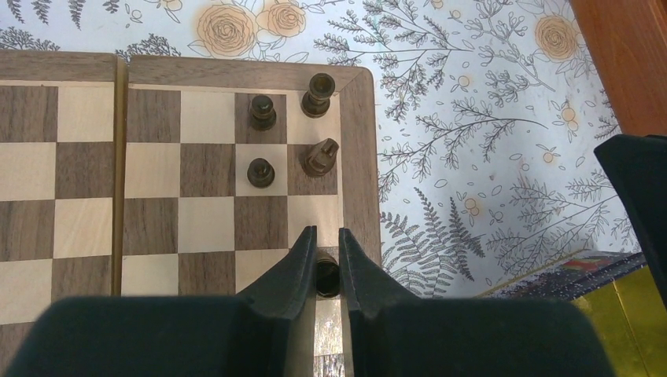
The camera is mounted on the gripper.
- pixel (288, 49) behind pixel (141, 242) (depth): 0.054 m
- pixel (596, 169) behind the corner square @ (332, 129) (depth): 0.062 m
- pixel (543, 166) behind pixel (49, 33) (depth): 0.053 m
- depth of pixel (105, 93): 0.185 m
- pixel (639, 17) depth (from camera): 0.242 m
